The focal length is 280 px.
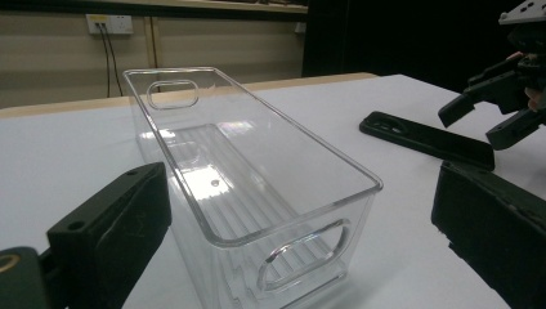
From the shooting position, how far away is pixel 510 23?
0.948 ft

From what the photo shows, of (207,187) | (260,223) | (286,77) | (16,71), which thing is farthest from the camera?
(286,77)

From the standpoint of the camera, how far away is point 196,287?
6.83 inches

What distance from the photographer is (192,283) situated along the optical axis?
0.589ft

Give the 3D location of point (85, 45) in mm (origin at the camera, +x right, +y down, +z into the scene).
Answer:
(-826, -479, 1218)

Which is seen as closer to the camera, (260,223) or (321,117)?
(260,223)

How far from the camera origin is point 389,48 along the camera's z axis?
1265 mm

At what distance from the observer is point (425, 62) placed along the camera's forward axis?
1.117 meters

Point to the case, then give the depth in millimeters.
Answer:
[426, 137], 368 millimeters

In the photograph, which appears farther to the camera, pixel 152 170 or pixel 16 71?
pixel 16 71

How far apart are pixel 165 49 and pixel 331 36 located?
2.866 ft

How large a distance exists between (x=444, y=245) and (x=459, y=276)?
0.092 ft

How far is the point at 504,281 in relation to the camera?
0.212 ft

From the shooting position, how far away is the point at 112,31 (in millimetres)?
1241

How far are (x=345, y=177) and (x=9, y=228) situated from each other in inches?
9.47

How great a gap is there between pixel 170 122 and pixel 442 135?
1.165ft

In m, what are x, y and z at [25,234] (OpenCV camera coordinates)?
(-0.177, 0.057, 0.198)

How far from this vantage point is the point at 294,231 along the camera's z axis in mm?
129
